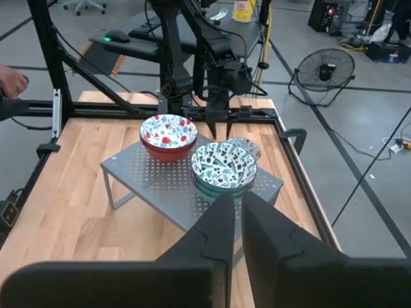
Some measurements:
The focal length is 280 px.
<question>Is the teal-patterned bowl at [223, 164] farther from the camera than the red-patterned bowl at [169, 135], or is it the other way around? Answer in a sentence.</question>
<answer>Comparing the red-patterned bowl at [169, 135] and the teal-patterned bowl at [223, 164], the more distant object is the red-patterned bowl.</answer>
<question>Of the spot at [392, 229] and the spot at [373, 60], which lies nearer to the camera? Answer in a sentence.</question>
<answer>When the spot at [392, 229] and the spot at [373, 60] are compared by distance to the camera, the closer is the spot at [392, 229].</answer>
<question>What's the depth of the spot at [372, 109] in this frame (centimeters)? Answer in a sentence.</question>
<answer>The z-distance from the camera to the spot at [372, 109] is 288.4 centimeters.</answer>
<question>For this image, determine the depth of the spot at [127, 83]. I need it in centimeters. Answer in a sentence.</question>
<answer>From where the picture was taken, the spot at [127, 83] is about 276.9 centimeters away.</answer>
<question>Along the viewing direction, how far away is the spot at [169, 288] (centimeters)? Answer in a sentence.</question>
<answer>In this image, the depth of the spot at [169, 288] is roughly 3.5 centimeters.</answer>
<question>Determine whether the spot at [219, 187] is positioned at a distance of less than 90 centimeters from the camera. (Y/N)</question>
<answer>Y</answer>
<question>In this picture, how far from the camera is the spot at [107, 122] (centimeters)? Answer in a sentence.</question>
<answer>The estimated depth of the spot at [107, 122] from the camera is 92.9 centimeters.</answer>
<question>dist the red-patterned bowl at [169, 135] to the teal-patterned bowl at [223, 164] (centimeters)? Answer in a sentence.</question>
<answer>The segment joining the red-patterned bowl at [169, 135] and the teal-patterned bowl at [223, 164] has a length of 14.8 centimeters.</answer>
